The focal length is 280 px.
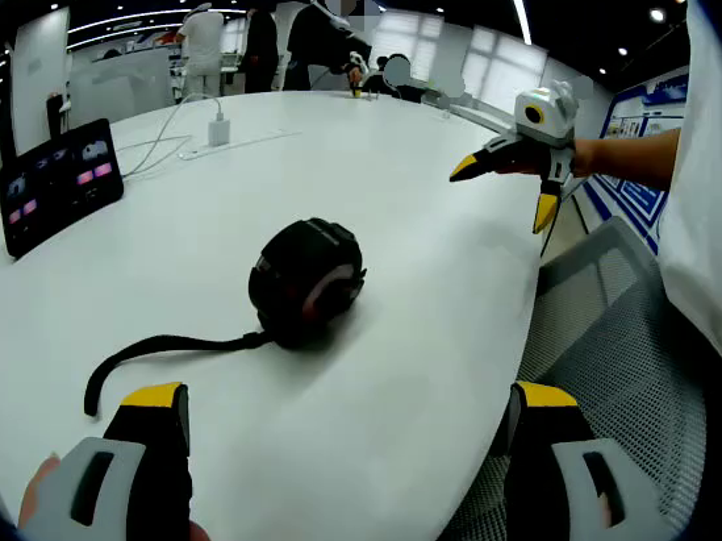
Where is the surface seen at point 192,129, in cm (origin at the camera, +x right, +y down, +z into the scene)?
(-42.3, -34.8, 53.7)

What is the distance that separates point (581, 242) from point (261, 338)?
42.8 cm

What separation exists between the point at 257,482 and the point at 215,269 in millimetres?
195

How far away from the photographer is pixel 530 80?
358.5 cm

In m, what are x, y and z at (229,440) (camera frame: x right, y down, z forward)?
(-0.084, 0.111, 0.141)

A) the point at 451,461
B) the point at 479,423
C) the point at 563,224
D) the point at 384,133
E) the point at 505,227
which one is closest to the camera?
the point at 451,461

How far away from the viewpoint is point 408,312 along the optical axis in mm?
259

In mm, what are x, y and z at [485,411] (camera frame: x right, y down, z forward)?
(105, 120, 196)

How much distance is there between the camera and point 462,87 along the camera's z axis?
167.56 inches

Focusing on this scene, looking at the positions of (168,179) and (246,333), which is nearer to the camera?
(246,333)

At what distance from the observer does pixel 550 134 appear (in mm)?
245

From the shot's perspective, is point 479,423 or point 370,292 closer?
point 479,423

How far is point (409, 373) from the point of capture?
0.211 metres

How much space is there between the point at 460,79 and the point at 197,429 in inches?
235.11

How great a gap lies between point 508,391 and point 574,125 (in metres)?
0.319

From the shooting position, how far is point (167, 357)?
0.551 feet

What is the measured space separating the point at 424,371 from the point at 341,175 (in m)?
0.352

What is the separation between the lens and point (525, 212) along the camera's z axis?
20.94 inches

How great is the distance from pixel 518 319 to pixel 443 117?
4.902 ft

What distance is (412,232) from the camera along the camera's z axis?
364 mm

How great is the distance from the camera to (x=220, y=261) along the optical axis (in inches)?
10.00

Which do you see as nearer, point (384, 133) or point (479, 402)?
point (479, 402)

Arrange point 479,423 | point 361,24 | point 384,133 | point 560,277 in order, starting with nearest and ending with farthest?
1. point 479,423
2. point 560,277
3. point 384,133
4. point 361,24
